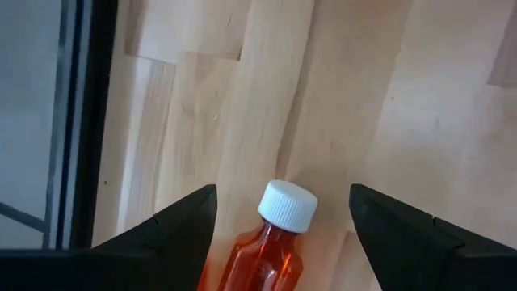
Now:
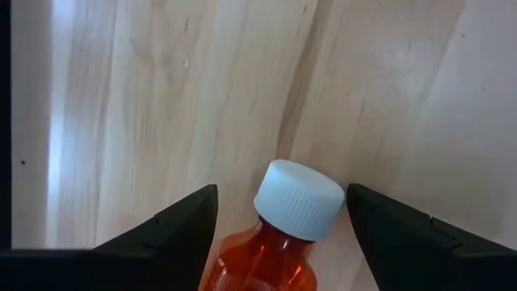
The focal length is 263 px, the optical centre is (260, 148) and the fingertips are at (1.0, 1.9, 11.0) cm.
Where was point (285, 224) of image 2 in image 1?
[279, 221]
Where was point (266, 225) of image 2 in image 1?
[266, 223]
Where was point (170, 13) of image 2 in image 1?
[206, 86]
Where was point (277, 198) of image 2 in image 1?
[273, 204]
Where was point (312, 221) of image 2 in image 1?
[296, 219]
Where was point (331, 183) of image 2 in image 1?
[308, 193]
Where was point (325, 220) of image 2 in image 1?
[306, 218]
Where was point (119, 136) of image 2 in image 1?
[170, 168]
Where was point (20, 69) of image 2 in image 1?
[110, 124]
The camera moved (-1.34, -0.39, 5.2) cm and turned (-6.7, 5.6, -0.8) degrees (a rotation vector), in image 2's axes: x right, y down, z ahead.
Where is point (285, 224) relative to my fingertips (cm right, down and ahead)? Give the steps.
In image 1: (279, 221)
Lens distortion: small
Without the rotation = (279, 221) rotated by (6.7, -5.6, 0.8) degrees = (252, 189)
Disparity in y = 189 − 224 = -35 px
Pixels from centre = 189 − 148 = 41 px
Depth = (focal length × move down − pixels from centre × move ahead) / disparity = (263 × (-0.39) − 41 × 5.2) / (-35) = (-102.57 − 213.2) / (-35) = -315.77 / (-35) = 9.0 cm
Right of the camera = (x − centre x) × depth / focal length = (285 − 260) × 9.0 / 263 = 0.9 cm
Down from the camera = (y − centre y) × depth / focal length = (224 − 148) × 9.0 / 263 = 2.6 cm
From the fingertips = (right, down, depth) − fingertips = (0.9, 2.6, 9.0) − (1.0, 1.9, 11.0) = (-0.1, 0.7, -2.0) cm
Would closing now pinch that exact spot? yes
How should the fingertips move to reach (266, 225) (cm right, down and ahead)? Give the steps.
In image 1: (266, 223)
Lens distortion: small
Without the rotation = (266, 223) rotated by (6.7, -5.6, 0.8) degrees = (240, 191)
Disparity in y = 191 − 225 = -34 px
Pixels from centre = 191 − 148 = 43 px
Depth = (focal length × move down − pixels from centre × move ahead) / disparity = (263 × (-0.39) − 43 × 5.2) / (-34) = (-102.57 − 223.6) / (-34) = -326.17 / (-34) = 9.6 cm
Right of the camera = (x − centre x) × depth / focal length = (266 − 260) × 9.6 / 263 = 0.2 cm
Down from the camera = (y − centre y) × depth / focal length = (225 − 148) × 9.6 / 263 = 2.8 cm
From the fingertips = (right, down, depth) − fingertips = (0.2, 2.8, 9.6) − (1.0, 1.9, 11.0) = (-0.8, 0.9, -1.4) cm
Would closing now pinch that exact spot? yes
